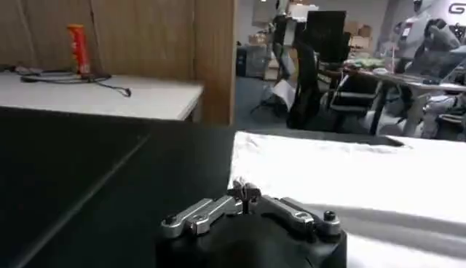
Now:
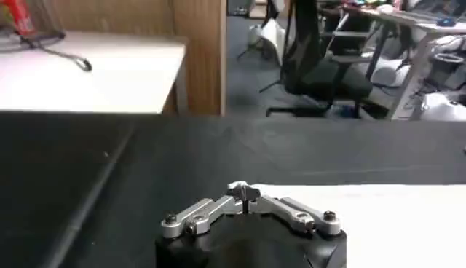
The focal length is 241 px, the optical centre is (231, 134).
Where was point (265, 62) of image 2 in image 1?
[276, 117]
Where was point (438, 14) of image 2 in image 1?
[426, 76]
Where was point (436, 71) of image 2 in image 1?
[442, 130]
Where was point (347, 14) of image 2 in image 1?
[347, 75]
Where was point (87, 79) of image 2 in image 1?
[126, 102]
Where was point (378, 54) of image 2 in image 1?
[379, 111]
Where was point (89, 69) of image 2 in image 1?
[129, 95]
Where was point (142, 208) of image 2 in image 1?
[162, 160]
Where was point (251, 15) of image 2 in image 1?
[266, 78]
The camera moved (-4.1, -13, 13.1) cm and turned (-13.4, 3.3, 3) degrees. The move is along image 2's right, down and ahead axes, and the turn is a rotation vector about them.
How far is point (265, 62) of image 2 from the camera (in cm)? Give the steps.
Same point in image 1: (276, 117)
Lens distortion: small
Corrected for the turn = (276, 117) rotated by (13.4, -3.3, -3) degrees = (261, 57)
Parallax in y = 57 - 62 = -5 px, too small to triangulate
Depth ≈ 331.1 cm
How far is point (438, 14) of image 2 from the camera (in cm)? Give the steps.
Same point in image 1: (426, 76)
Lens distortion: small
Corrected for the turn = (426, 76) rotated by (13.4, -3.3, -3) degrees = (416, 5)
Parallax in x = 416 - 438 = -22 px
Pixels from centre = 416 - 231 = 185 px
Depth = (focal length * move right - pixels from centre * move ahead) / parallax = (241 * (-4.1) - 185 * 13.1) / (-22) = (-988.1 - 2423.5) / (-22) = -3411.6 / (-22) = 155.1 cm
